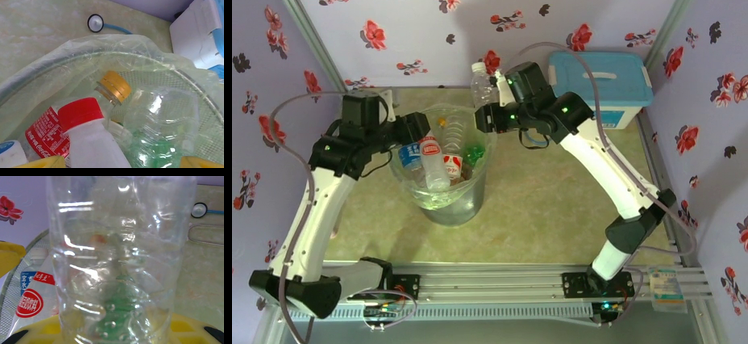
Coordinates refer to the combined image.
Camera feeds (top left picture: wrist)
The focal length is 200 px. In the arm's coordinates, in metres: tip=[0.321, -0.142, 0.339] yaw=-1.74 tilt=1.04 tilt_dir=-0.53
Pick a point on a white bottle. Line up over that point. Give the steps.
White bottle: pixel (94, 157)
Where the gripper would land: (89, 159)
Gap right in the picture ≈ 0.003 m
Gap up in the picture ≈ 0.001 m
Picture right, in the arm's axes = (cos(yaw), sin(yaw)) = (cos(-1.74), sin(-1.74)) = (-0.168, -0.986)
Picture up, in the arm's axes = (-sin(yaw), cos(yaw)) = (0.986, -0.168)
Move = gap right × picture right + gap up × picture up = 0.003 × (-0.168, -0.986) + 0.001 × (0.986, -0.168) = (0.000, -0.003) m
New position = tip + move = (0.321, -0.142) + (0.000, -0.003) = (0.321, -0.145) m
Length of the move = √(0.000² + (-0.003)²) = 0.003 m
Lined up already (within 0.02 m)? 0.003 < 0.02, so yes
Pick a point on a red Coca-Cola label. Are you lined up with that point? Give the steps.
Red Coca-Cola label: pixel (47, 134)
Where the gripper would land: (89, 159)
Gap right in the picture ≈ -0.019 m
Gap up in the picture ≈ 0.021 m
Picture right, in the arm's axes = (cos(yaw), sin(yaw)) = (cos(-1.74), sin(-1.74)) = (-0.168, -0.986)
Picture up, in the arm's axes = (-sin(yaw), cos(yaw)) = (0.986, -0.168)
Move = gap right × picture right + gap up × picture up = -0.019 × (-0.168, -0.986) + 0.021 × (0.986, -0.168) = (0.024, 0.015) m
New position = tip + move = (0.321, -0.142) + (0.024, 0.015) = (0.345, -0.127) m
Length of the move = √(0.024² + 0.015²) = 0.028 m
Lined up (within 0.02 m)? 0.028 ≥ 0.02, so no
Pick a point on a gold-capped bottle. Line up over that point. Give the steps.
Gold-capped bottle: pixel (114, 86)
Where the gripper would land: (89, 159)
Gap right in the picture ≈ 0.030 m
Gap up in the picture ≈ 0.068 m
Picture right, in the arm's axes = (cos(yaw), sin(yaw)) = (cos(-1.74), sin(-1.74)) = (-0.168, -0.986)
Picture up, in the arm's axes = (-sin(yaw), cos(yaw)) = (0.986, -0.168)
Move = gap right × picture right + gap up × picture up = 0.030 × (-0.168, -0.986) + 0.068 × (0.986, -0.168) = (0.062, -0.041) m
New position = tip + move = (0.321, -0.142) + (0.062, -0.041) = (0.383, -0.183) m
Length of the move = √(0.062² + (-0.041)²) = 0.074 m
Lined up already (within 0.02 m)? 0.074 ≥ 0.02, so no
